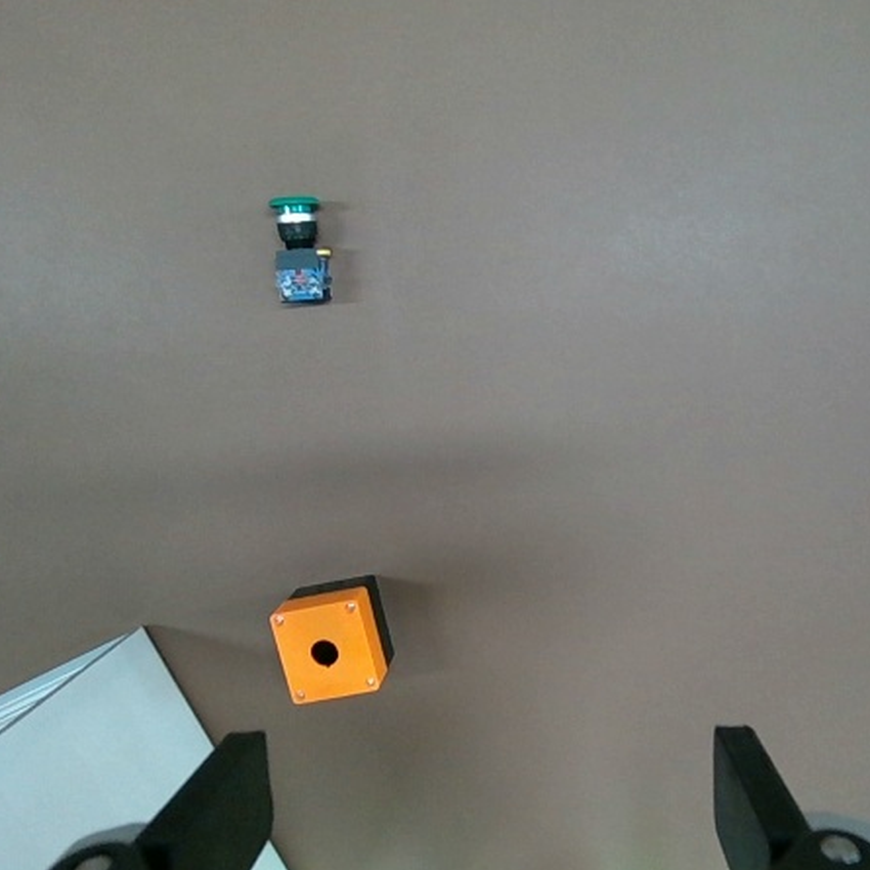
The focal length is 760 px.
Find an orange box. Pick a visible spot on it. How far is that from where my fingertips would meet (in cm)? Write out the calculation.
Where the fingertips would meet: at (492, 741), depth ≈ 16.4 cm
Orange box: at (335, 650), depth ≈ 61.7 cm
Ahead = object depth - fingertip depth = 61.7 - 16.4 = 45.3 cm
Right of the fingertips ≈ -15.9 cm
Down from the fingertips ≈ 9.0 cm
Straight-line distance = √(ahead² + right² + down²) = √(45.3² + (-15.9)² + 9.0²) = 48.8 cm
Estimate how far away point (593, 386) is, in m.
0.623
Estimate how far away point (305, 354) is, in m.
0.622
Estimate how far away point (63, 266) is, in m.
0.610
